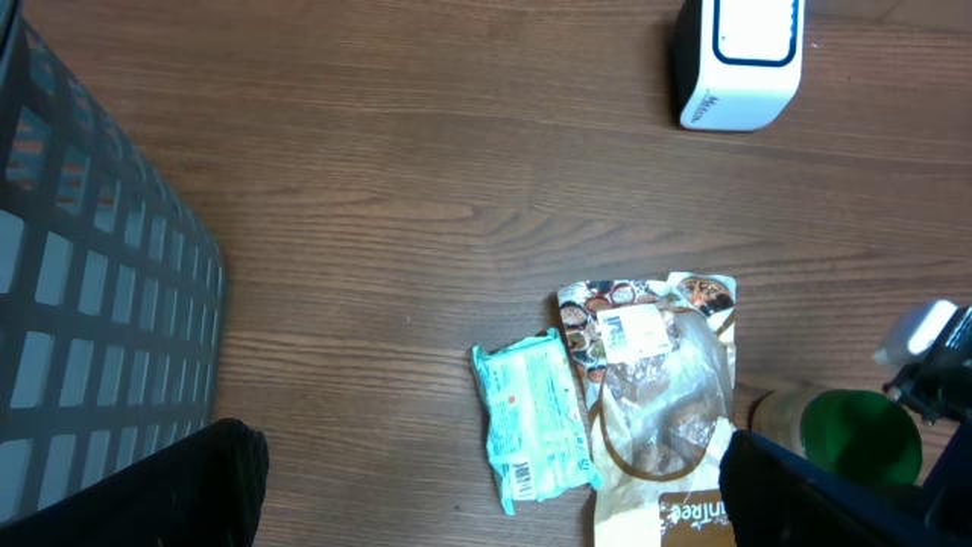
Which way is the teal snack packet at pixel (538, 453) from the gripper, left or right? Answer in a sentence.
The side of the gripper that the teal snack packet at pixel (538, 453) is on is the right.
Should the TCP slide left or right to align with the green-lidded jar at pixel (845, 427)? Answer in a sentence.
Relative to the end effector, the green-lidded jar at pixel (845, 427) falls on the right.
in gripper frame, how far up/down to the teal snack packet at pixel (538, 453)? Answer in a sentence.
For the arm to point straight at the teal snack packet at pixel (538, 453), its up/down shift in the gripper's frame is 20cm down.
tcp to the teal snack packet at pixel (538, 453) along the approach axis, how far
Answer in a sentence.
Projected onto the approach axis, the distance from the fingertips to the teal snack packet at pixel (538, 453) comes to 20cm.
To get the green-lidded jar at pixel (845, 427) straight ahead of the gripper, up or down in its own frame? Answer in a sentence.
In the gripper frame, the vertical direction toward the green-lidded jar at pixel (845, 427) is down.
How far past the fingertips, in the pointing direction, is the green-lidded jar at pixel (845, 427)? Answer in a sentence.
Only counting the approach direction, the green-lidded jar at pixel (845, 427) is forward of the fingertip plane by 17cm.
